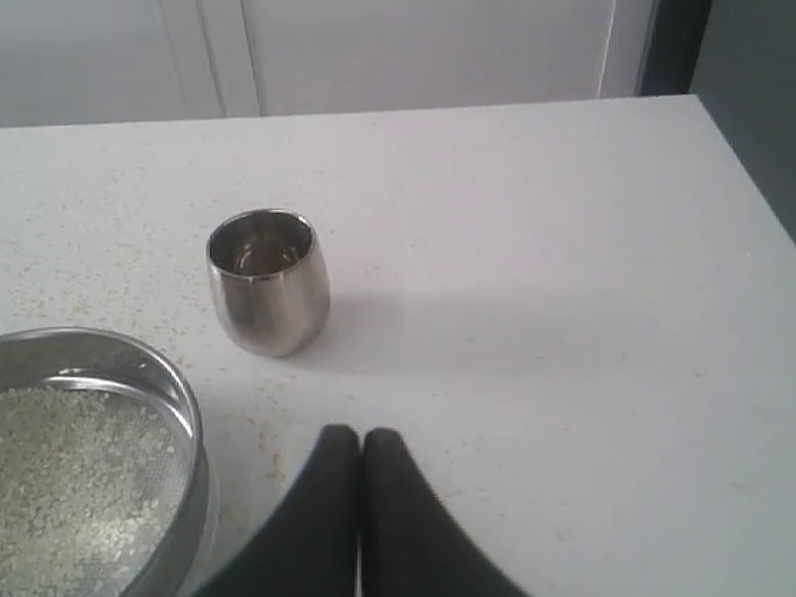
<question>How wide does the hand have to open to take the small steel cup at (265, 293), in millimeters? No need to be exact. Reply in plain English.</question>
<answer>roughly 69 mm</answer>
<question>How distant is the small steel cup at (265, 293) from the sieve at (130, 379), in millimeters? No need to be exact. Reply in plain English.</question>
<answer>Somewhere around 104 mm.</answer>
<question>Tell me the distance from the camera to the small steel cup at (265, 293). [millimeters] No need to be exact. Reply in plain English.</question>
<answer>About 407 mm.</answer>
